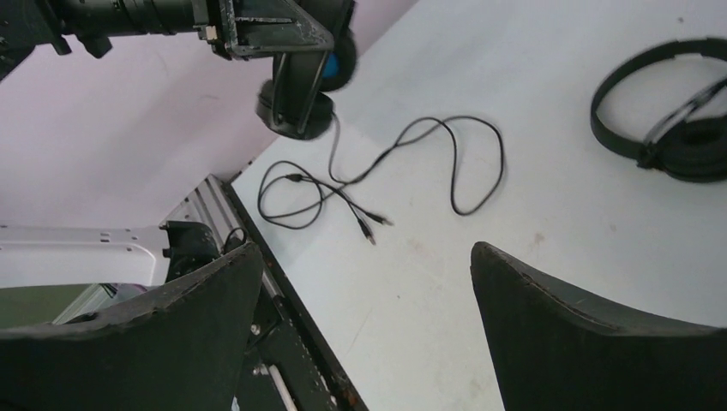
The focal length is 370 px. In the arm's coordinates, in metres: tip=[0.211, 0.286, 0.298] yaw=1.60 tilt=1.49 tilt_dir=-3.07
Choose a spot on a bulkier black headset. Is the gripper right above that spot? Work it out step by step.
Bulkier black headset: pixel (682, 147)
Where the gripper would land: (503, 368)
Error right in the image ≈ 0.208 m
Error up in the image ≈ 0.169 m
Image right, in the arm's axes = (cos(yaw), sin(yaw)) = (cos(1.60), sin(1.60)) = (-0.029, 1.000)
Image up, in the arm's axes = (-sin(yaw), cos(yaw)) = (-1.000, -0.029)
Move = error right × image right + error up × image up = 0.208 × (-0.029, 1.000) + 0.169 × (-1.000, -0.029) = (-0.175, 0.203) m
Target = tip + move = (0.211, 0.286) + (-0.175, 0.203) = (0.036, 0.489) m
Length of the move = √((-0.175)² + 0.203²) = 0.268 m
Lined up (within 0.02 m)? 0.268 ≥ 0.02, so no
